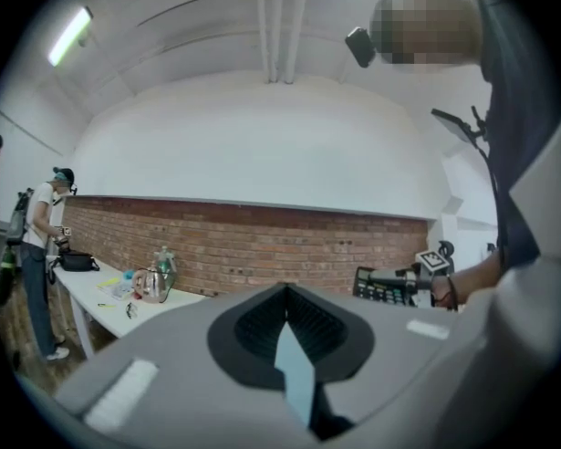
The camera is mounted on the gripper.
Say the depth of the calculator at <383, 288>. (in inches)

9.8 in

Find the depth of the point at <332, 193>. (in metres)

0.869 m

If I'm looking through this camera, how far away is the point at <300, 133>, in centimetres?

92.8 cm

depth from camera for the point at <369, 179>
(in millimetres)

912 mm

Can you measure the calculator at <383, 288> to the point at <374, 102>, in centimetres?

201.3 cm

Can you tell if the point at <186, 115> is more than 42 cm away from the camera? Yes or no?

Yes

